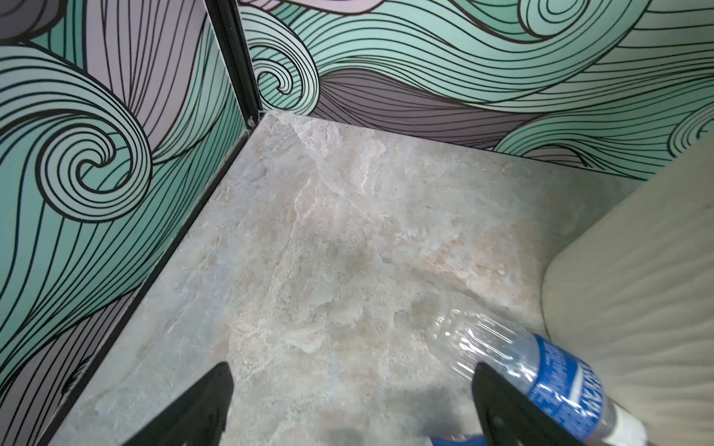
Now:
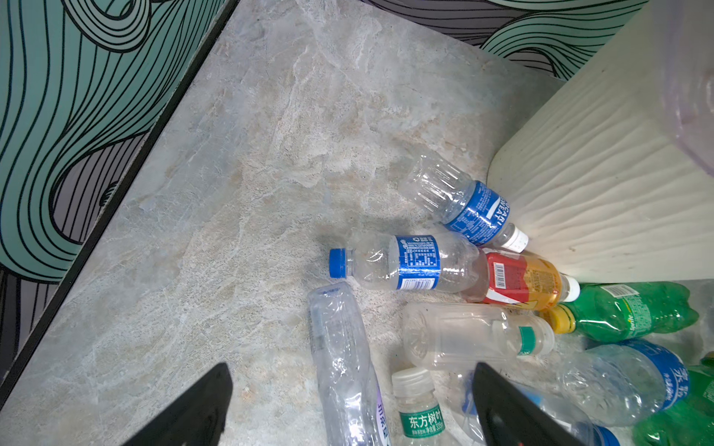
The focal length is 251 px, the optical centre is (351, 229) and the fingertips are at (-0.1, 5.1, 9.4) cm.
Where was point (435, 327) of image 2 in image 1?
out of view
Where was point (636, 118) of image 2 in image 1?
out of view
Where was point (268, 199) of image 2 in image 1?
[258, 377]
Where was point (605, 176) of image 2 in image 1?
out of view
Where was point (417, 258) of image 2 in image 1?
out of view
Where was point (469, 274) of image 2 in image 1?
out of view
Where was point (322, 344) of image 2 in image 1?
out of view
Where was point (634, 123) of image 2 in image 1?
out of view
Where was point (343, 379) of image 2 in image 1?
out of view
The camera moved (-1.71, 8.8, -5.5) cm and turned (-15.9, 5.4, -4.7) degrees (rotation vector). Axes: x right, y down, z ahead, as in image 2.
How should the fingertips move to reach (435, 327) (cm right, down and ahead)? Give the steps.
Same point in image 1: out of view, so can't triangulate
Estimated depth ≈ 24.0 cm
Right of the camera ≈ 8.0 cm
Down from the camera ≈ 8.8 cm
Offset = (right, down, depth) - fingertips = (8.0, 8.8, 24.0) - (-0.1, 5.1, 9.4) = (8.1, 3.7, 14.6) cm
Would closing now pinch that exact spot? no
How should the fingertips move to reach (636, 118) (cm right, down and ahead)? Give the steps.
Same point in image 1: out of view, so can't triangulate
Estimated depth ≈ 18.5 cm
Right of the camera ≈ 21.0 cm
Down from the camera ≈ -7.7 cm
Offset = (right, down, depth) - fingertips = (21.0, -7.7, 18.5) - (-0.1, 5.1, 9.4) = (21.1, -12.8, 9.1) cm
Would closing now pinch that exact spot? no
